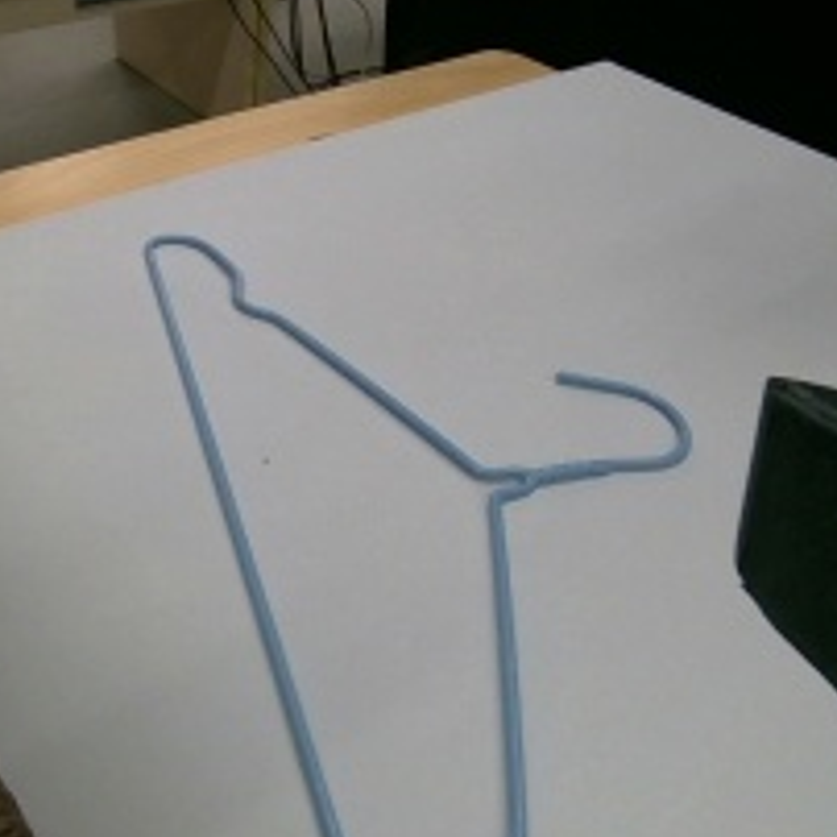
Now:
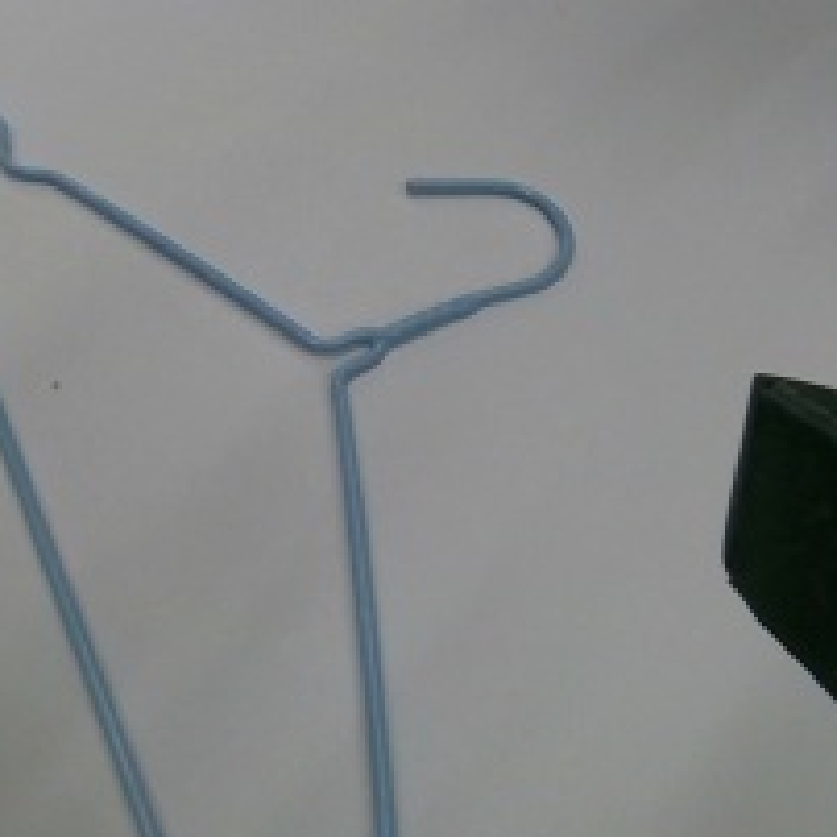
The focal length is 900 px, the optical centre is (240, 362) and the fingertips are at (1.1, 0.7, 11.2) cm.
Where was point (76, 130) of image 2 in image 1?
[293, 289]
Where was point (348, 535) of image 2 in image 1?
[497, 613]
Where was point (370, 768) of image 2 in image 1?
[507, 786]
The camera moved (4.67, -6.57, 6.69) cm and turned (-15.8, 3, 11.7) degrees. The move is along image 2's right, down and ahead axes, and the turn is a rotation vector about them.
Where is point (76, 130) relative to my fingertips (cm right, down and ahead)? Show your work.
Match in image 1: (293, 289)
Lens distortion: small
With the camera's turn undone = (293, 289) rotated by (15.8, -3, -11.7) degrees = (204, 24)
Disparity in x = 204 - 76 = 128 px
Pixels from centre = 204 - 240 = -36 px
Depth = (focal length * move right - pixels from centre * move ahead) / disparity = (900 * 4.67 - (-36) * 6.69) / 128 = (4203 - (-240.84)) / 128 = 4443.84 / 128 = 34.7 cm
Right of the camera = (x - centre x) * depth / focal length = (76 - 240) * 34.7 / 900 = -6.3 cm
Down from the camera = (y - centre y) * depth / focal length = (130 - 362) * 34.7 / 900 = -8.9 cm
Offset = (right, down, depth) - fingertips = (-6.3, -8.9, 34.7) - (1.1, 0.7, 11.2) = (-7.4, -9.6, 23.5) cm
Between the fingers? no
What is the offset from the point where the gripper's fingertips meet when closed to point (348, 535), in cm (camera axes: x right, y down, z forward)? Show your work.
Match in image 1: (497, 613)
Lens distortion: small
With the camera's turn undone = (497, 613) rotated by (15.8, -3, -11.7) degrees = (459, 309)
Disparity in y = 309 - 535 = -226 px
Pixels from centre = 309 - 362 = -53 px
Depth = (focal length * move down - pixels from centre * move ahead) / disparity = (900 * (-6.57) - (-53) * 6.69) / (-226) = (-5913 - (-354.57)) / (-226) = -5558.43 / (-226) = 24.6 cm
Right of the camera = (x - centre x) * depth / focal length = (348 - 240) * 24.6 / 900 = 3.0 cm
Down from the camera = (y - centre y) * depth / focal length = (535 - 362) * 24.6 / 900 = 4.7 cm
Offset = (right, down, depth) - fingertips = (3.0, 4.7, 24.6) - (1.1, 0.7, 11.2) = (1.9, 4.0, 13.4) cm
Between the fingers? no
